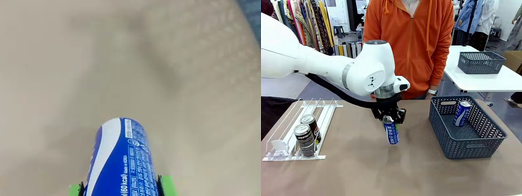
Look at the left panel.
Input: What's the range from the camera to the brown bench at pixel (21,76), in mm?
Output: Roughly 229 mm
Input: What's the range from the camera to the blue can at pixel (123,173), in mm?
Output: Roughly 123 mm
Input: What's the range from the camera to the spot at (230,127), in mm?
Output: Roughly 280 mm
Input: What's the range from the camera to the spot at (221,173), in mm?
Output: Roughly 289 mm
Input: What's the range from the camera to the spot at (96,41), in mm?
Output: Roughly 238 mm
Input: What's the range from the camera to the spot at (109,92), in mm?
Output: Roughly 248 mm
